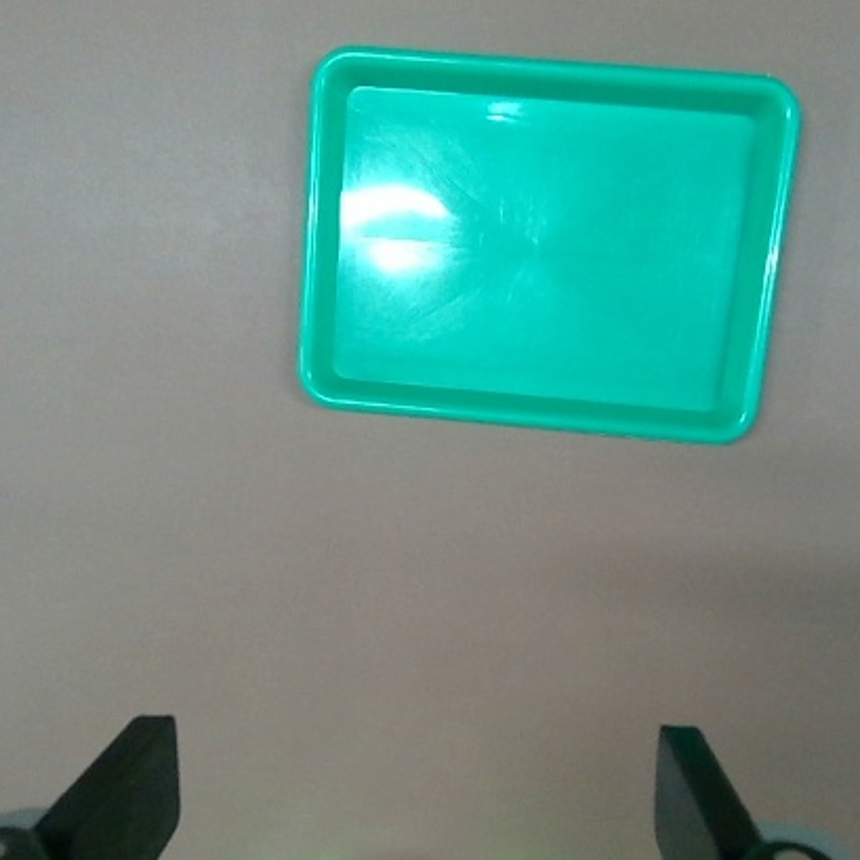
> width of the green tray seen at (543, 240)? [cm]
33.2
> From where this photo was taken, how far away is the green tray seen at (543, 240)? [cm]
59.7
